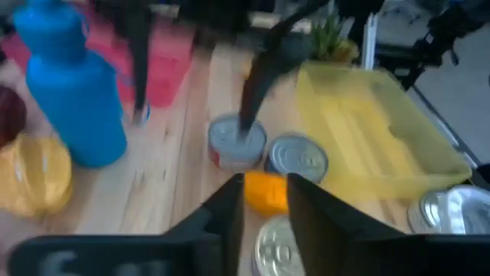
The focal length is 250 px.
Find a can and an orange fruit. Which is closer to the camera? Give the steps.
Can: at (238, 143), depth: about 34.9 cm
Orange fruit: at (263, 191), depth: about 28.8 cm
Comparison: 28.8 < 34.9
Closer to the camera: orange fruit
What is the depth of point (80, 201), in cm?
28.8
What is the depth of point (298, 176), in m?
0.10
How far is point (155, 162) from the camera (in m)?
0.34
